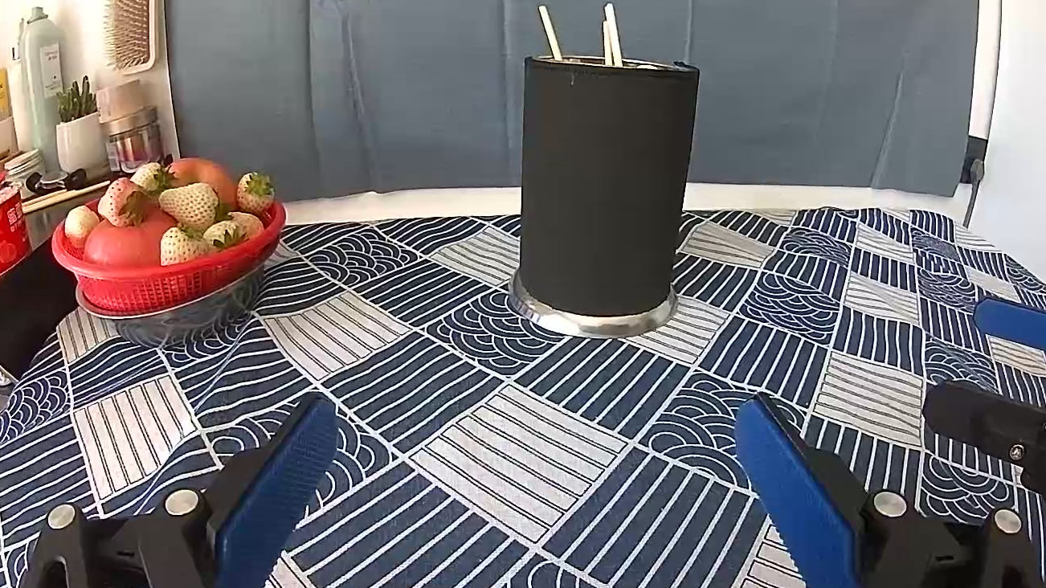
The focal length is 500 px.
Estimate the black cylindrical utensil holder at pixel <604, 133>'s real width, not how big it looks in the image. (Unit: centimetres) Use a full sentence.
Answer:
The physical width of the black cylindrical utensil holder at pixel <604, 133> comes out to 9.6 centimetres.
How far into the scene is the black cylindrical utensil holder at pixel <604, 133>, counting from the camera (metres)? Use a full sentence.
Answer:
From the viewpoint of this photo, the black cylindrical utensil holder at pixel <604, 133> is 0.252 metres away.
